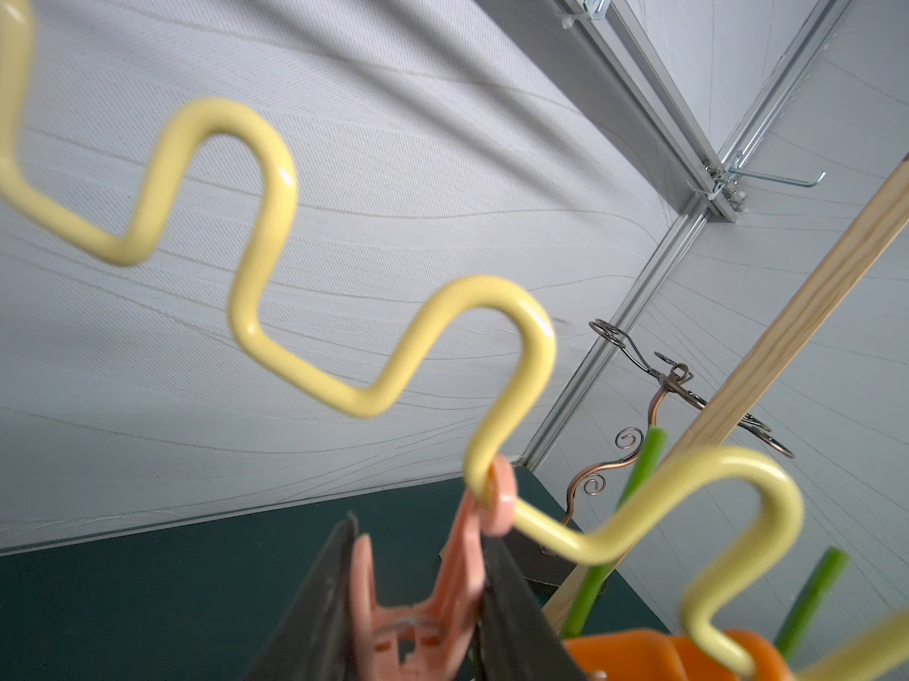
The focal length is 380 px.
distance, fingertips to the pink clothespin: 22 millimetres.
